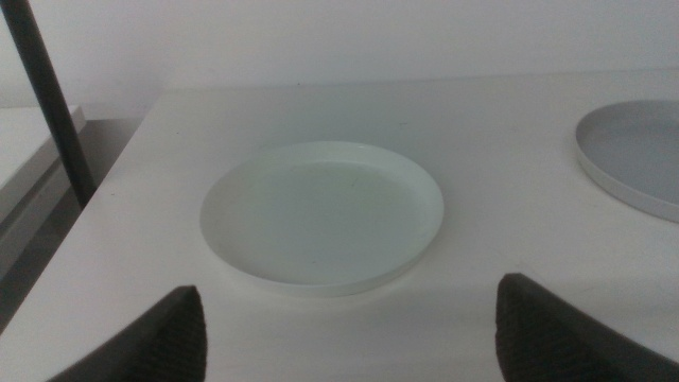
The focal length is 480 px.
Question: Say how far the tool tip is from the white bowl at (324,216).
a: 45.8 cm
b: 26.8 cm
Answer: b: 26.8 cm

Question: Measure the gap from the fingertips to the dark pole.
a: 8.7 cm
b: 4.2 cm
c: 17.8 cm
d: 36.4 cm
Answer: d: 36.4 cm

